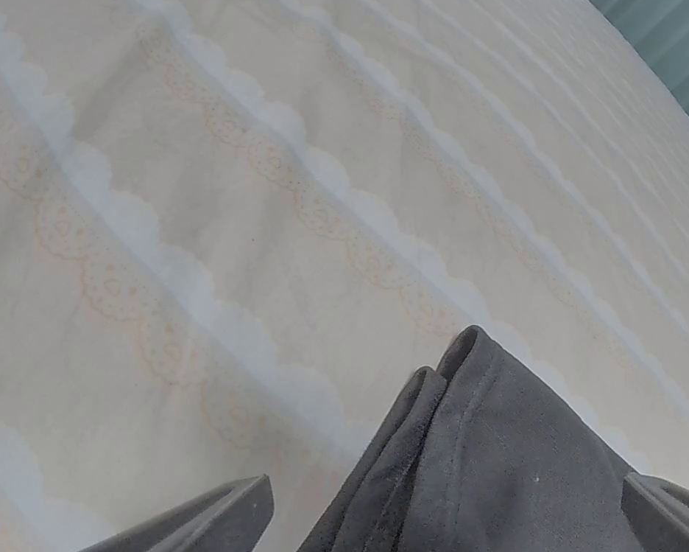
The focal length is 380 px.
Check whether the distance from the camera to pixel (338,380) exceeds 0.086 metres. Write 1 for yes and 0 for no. 1
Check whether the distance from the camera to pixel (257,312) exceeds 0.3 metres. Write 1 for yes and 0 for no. 0
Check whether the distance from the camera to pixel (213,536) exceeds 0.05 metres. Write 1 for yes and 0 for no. 1
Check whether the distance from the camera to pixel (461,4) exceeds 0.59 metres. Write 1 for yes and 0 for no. 0
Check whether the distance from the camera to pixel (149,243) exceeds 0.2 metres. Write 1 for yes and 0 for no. 0
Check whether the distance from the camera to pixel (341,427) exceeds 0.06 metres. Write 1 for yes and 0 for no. 1
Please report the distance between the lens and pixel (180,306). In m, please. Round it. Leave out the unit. 0.12
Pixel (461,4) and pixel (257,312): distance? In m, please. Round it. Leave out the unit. 0.37
